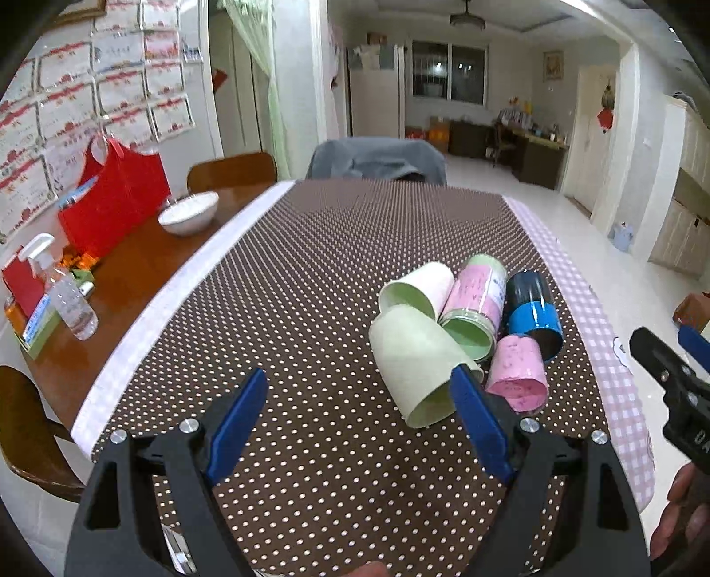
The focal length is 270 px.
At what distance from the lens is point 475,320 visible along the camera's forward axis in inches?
9.73

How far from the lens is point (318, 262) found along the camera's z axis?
43.7 cm

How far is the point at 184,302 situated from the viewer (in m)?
0.376

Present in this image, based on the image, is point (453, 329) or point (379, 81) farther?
point (379, 81)

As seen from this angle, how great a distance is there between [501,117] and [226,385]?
5.331m

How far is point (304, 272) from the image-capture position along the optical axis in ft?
1.377

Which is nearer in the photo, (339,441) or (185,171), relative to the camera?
(339,441)

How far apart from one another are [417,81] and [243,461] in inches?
208.10

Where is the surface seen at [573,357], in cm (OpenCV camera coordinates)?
(28.4, 7.8, 26.9)

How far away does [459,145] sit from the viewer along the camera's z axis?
3862 mm

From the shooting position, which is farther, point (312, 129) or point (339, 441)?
point (312, 129)

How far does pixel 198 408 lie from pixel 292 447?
11.8 cm

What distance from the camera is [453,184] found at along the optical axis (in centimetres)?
282.6

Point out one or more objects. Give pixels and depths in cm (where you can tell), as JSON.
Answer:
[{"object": "white cup", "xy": [422, 289], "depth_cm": 27.9}, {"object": "blue-and-black cup", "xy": [533, 306], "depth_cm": 26.3}, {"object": "small pink cup", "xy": [517, 373], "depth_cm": 19.9}, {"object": "grey-draped chair", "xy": [377, 160], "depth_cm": 91.0}, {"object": "brown dotted tablecloth", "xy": [311, 284], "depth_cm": 39.6}, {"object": "spray bottle", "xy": [67, 293]}]

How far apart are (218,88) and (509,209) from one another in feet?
7.830

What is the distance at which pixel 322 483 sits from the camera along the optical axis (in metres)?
0.195

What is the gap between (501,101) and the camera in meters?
3.433

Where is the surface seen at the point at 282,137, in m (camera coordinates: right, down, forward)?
(-0.651, -1.376, 2.004)
